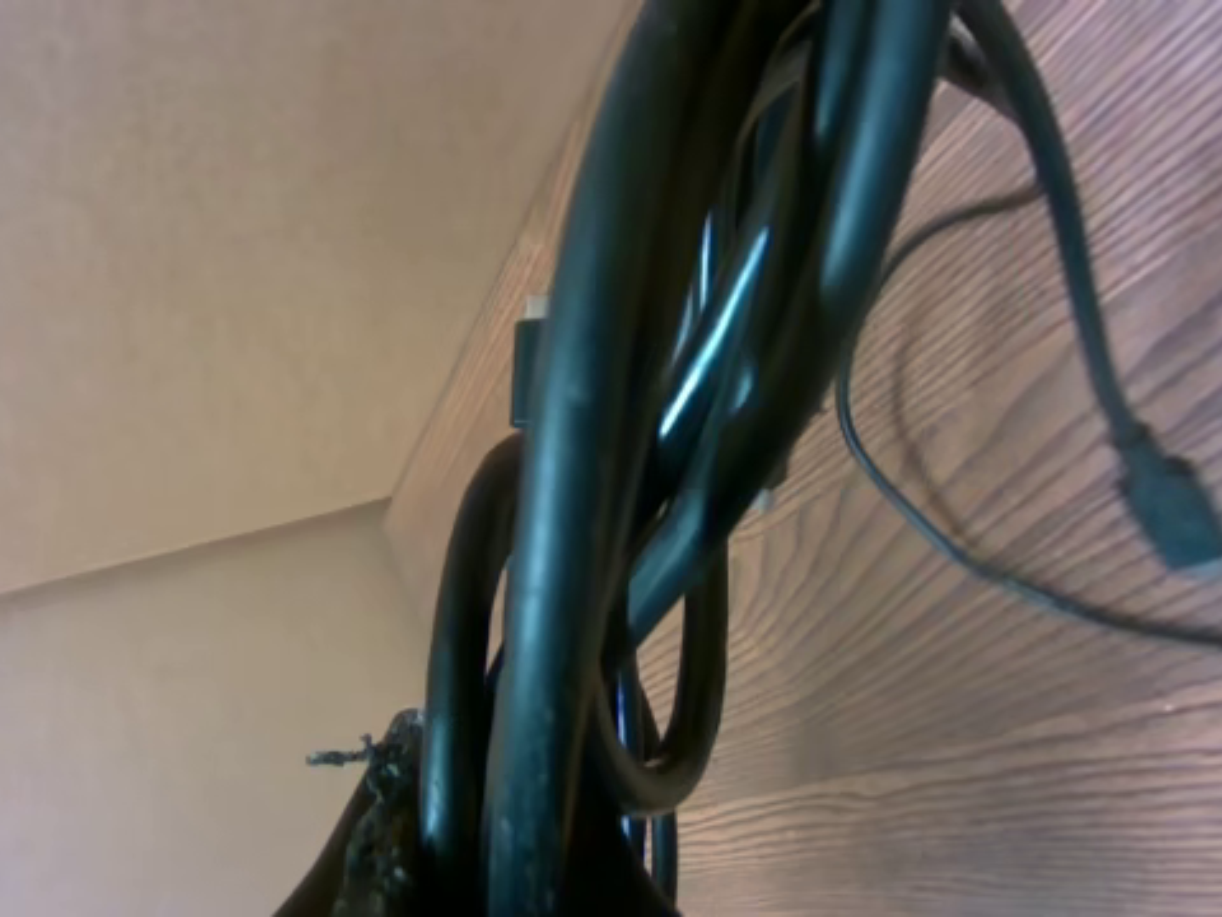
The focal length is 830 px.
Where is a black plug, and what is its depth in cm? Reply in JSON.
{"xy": [1167, 497], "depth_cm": 26.6}
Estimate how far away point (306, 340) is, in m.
0.59
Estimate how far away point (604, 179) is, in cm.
6.0
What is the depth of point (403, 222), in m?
0.51
